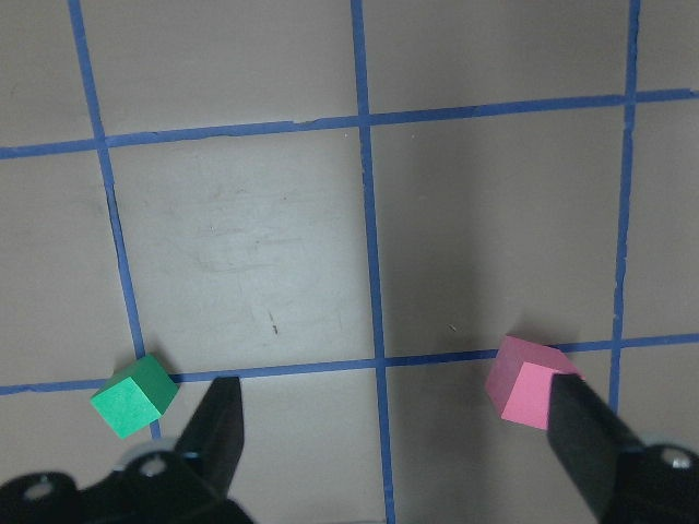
farther of point (297, 140) and point (436, 425): point (436, 425)
farther of point (354, 117) and point (504, 466): point (504, 466)
true distance point (504, 466) to point (597, 382): 0.13 m
point (270, 272) / point (436, 425) distance: 0.23 m
point (409, 457) depth: 0.54 m
